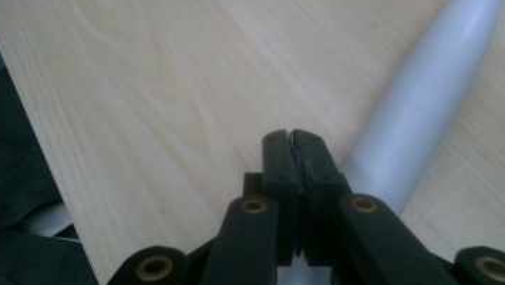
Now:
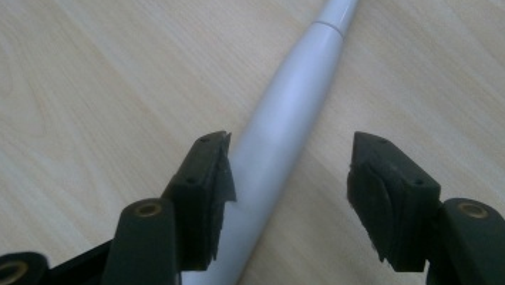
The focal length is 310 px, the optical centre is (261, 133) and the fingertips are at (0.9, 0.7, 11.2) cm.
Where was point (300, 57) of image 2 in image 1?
[446, 22]
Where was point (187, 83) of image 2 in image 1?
[312, 41]
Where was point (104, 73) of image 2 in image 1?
[226, 26]
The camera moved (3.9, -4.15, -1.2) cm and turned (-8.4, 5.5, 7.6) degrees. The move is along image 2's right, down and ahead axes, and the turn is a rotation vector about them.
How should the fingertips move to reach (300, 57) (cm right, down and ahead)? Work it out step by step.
Match in image 1: (446, 22)
Lens distortion: small
With the camera's turn undone = (446, 22) rotated by (8.4, -5.5, -7.6) degrees = (400, -48)
Disparity in y = -48 - 57 = -105 px
Pixels from centre = -48 - 133 = -181 px
Depth = (focal length * move down - pixels from centre * move ahead) / disparity = (310 * (-4.15) - (-181) * (-1.2)) / (-105) = (-1286.5 - 217.2) / (-105) = -1503.7 / (-105) = 14.3 cm
Right of the camera = (x - centre x) * depth / focal length = (300 - 261) * 14.3 / 310 = 1.8 cm
Down from the camera = (y - centre y) * depth / focal length = (57 - 133) * 14.3 / 310 = -3.5 cm
From the fingertips = (right, down, depth) - fingertips = (1.8, -3.5, 14.3) - (0.9, 0.7, 11.2) = (0.9, -4.2, 3.1) cm
If I closed now, would that point be between the fingertips? no
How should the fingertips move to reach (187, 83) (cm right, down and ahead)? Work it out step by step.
Match in image 1: (312, 41)
Lens distortion: small
With the camera's turn undone = (312, 41) rotated by (8.4, -5.5, -7.6) degrees = (268, -14)
Disparity in y = -14 - 83 = -97 px
Pixels from centre = -14 - 133 = -147 px
Depth = (focal length * move down - pixels from centre * move ahead) / disparity = (310 * (-4.15) - (-147) * (-1.2)) / (-97) = (-1286.5 - 176.4) / (-97) = -1462.9 / (-97) = 15.1 cm
Right of the camera = (x - centre x) * depth / focal length = (187 - 261) * 15.1 / 310 = -3.6 cm
Down from the camera = (y - centre y) * depth / focal length = (83 - 133) * 15.1 / 310 = -2.4 cm
From the fingertips = (right, down, depth) - fingertips = (-3.6, -2.4, 15.1) - (0.9, 0.7, 11.2) = (-4.5, -3.1, 3.9) cm
If I closed now, would that point be between the fingertips? no
